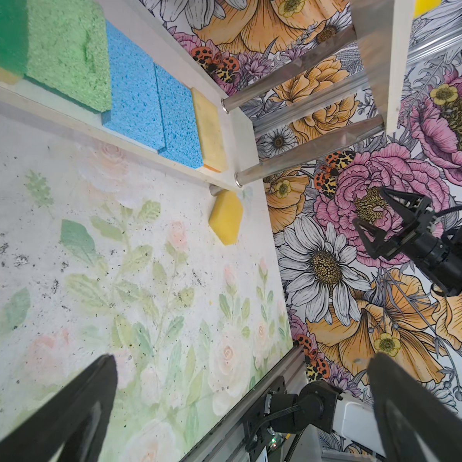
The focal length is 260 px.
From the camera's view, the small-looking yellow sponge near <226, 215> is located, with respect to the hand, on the left.
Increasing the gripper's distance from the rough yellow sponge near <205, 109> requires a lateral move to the right.
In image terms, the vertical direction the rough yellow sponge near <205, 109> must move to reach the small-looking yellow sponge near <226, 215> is down.
